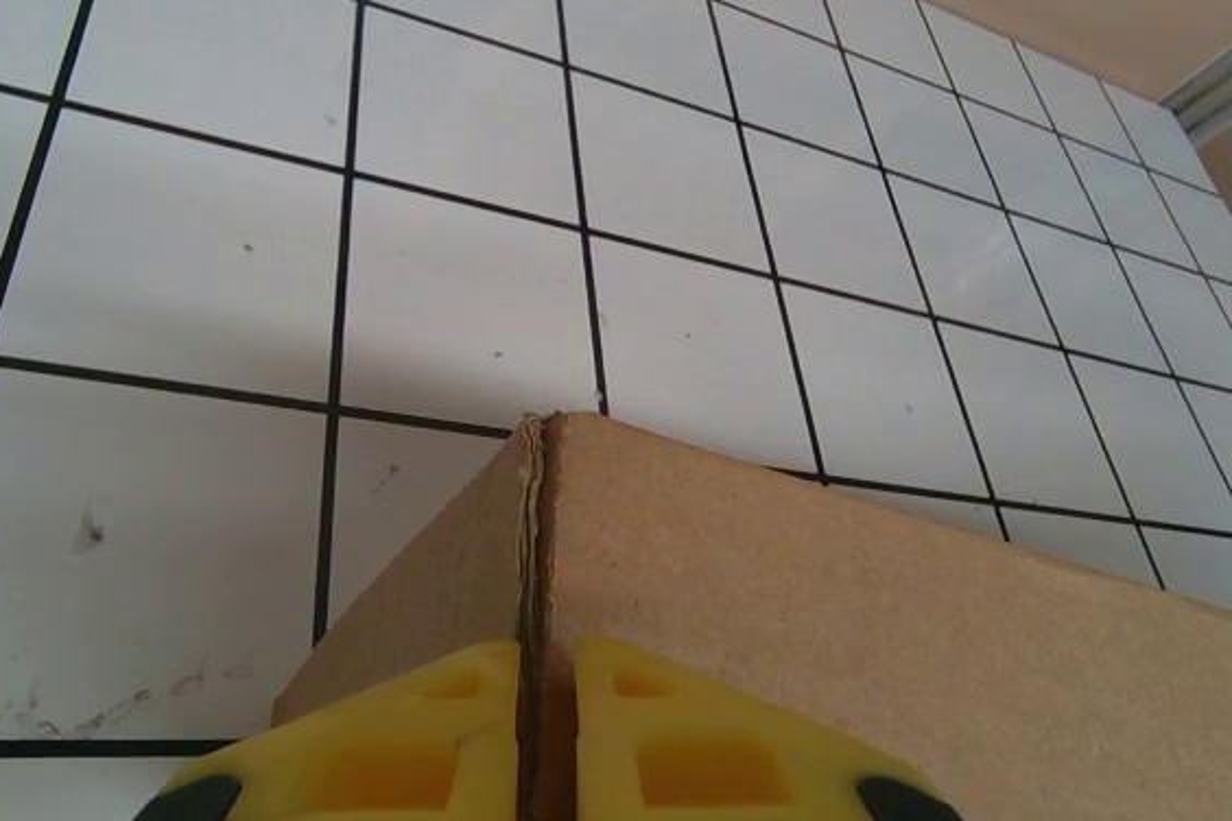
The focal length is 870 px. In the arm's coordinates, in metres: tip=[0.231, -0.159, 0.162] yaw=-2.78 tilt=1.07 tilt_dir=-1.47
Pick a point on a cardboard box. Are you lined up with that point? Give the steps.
Cardboard box: pixel (1060, 695)
Spot straight below the gripper: (269, 807)
Gap right in the image ≈ 0.083 m
Gap up in the image ≈ 0.006 m
Image right, in the arm's axes = (cos(yaw), sin(yaw)) = (cos(-2.78), sin(-2.78)) = (-0.935, -0.354)
Image up, in the arm's axes = (-sin(yaw), cos(yaw)) = (0.354, -0.935)
Move = gap right × image right + gap up × image up = 0.083 × (-0.935, -0.354) + 0.006 × (0.354, -0.935) = (-0.075, -0.035) m
Target = tip + move = (0.231, -0.159) + (-0.075, -0.035) = (0.156, -0.194) m
Length of the move = √((-0.075)² + (-0.035)²) = 0.083 m
Lined up (within 0.02 m)? 0.083 ≥ 0.02, so no
